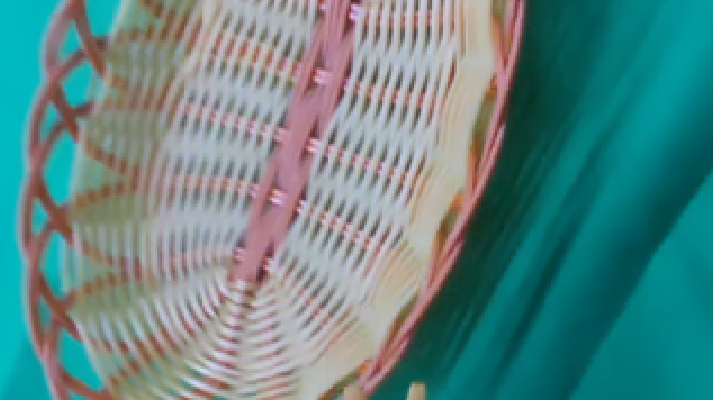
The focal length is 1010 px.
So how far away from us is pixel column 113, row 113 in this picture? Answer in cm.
Around 33.2 cm.
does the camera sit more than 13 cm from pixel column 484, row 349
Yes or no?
Yes.
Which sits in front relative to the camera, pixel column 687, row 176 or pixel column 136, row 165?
Pixel column 687, row 176.
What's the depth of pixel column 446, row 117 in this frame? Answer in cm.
Around 28.9 cm.
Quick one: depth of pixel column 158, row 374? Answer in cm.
Around 32.6 cm.
